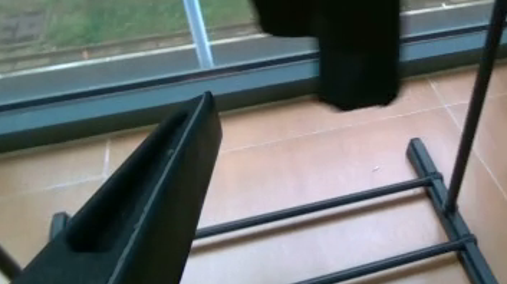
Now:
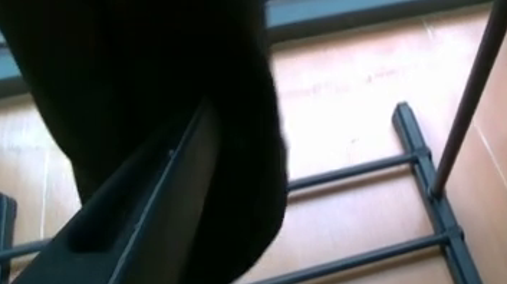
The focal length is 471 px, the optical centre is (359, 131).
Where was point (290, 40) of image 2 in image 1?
[315, 93]
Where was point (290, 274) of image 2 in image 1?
[322, 277]
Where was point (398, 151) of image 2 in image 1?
[413, 177]
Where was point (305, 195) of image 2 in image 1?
[334, 214]
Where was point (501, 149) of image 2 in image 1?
[504, 178]
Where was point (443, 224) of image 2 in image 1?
[457, 233]
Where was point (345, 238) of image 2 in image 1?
[372, 248]
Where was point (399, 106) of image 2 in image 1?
[412, 141]
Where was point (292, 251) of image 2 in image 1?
[324, 259]
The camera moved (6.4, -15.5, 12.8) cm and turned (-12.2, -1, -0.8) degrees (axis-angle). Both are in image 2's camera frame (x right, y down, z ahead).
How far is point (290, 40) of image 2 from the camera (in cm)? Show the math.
Match in image 1: (315, 93)
Lens distortion: small
Without the rotation = (315, 93) rotated by (12.2, 1, 0.8) degrees = (323, -12)
Shift in y = -12 − 40 = -52 px
Pixels from centre = -12 − 131 = -143 px
Depth = (focal length × move down − pixels from centre × move ahead) ÷ shift = (471 × (-15.5) − (-143) × 12.8) ÷ (-52) = (-7300.5 − (-1830.4)) ÷ (-52) = -5470.1 ÷ (-52) = 105.2 cm
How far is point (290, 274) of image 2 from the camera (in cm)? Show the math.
Match in image 1: (322, 277)
Lens distortion: small
Without the rotation = (322, 277) rotated by (12.2, 1, 0.8) degrees = (330, 172)
Shift in y = 172 − 274 = -102 px
Pixels from centre = 172 − 131 = 41 px
Depth = (focal length × move down − pixels from centre × move ahead) ÷ shift = (471 × (-15.5) − 41 × 12.8) ÷ (-102) = (-7300.5 − 524.8) ÷ (-102) = -7825.3 ÷ (-102) = 76.7 cm
